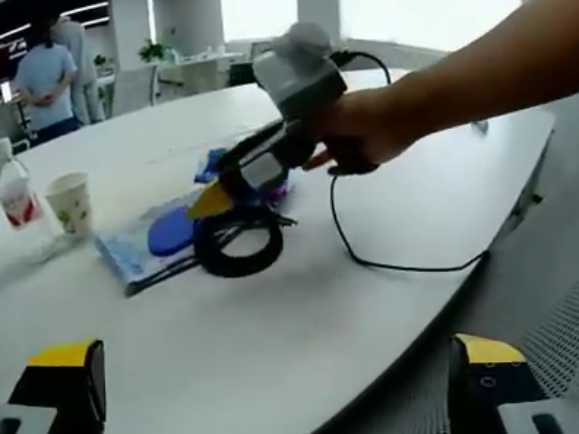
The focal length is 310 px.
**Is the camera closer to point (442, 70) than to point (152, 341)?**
yes

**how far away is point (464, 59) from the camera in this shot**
approx. 19.3 centimeters

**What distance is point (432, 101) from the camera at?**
approx. 21.3 centimeters

